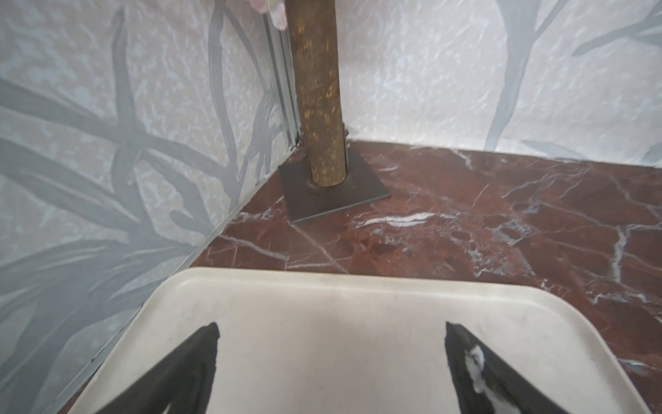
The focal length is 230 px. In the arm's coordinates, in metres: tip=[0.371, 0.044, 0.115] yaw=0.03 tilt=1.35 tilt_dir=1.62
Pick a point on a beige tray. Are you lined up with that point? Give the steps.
Beige tray: at (329, 342)
Spot straight below the gripper: (342, 407)
Gap right in the image: about -0.009 m
Gap up in the image: about 0.040 m
Image right, in the arm's axes = (cos(yaw), sin(yaw)) = (cos(0.03), sin(0.03)) = (1.000, 0.030)
Image up, in the arm's axes = (-sin(yaw), cos(yaw)) = (-0.030, 1.000)
Move = gap right * image right + gap up * image up = -0.009 * (1.000, 0.030) + 0.040 * (-0.030, 1.000) = (-0.010, 0.040) m
Goal = tip + move = (0.371, 0.044) + (-0.010, 0.040) = (0.361, 0.084) m
Length of the move = sqrt((-0.010)^2 + 0.040^2) = 0.041 m
Lined up (within 0.02 m)? 0.041 >= 0.02, so no
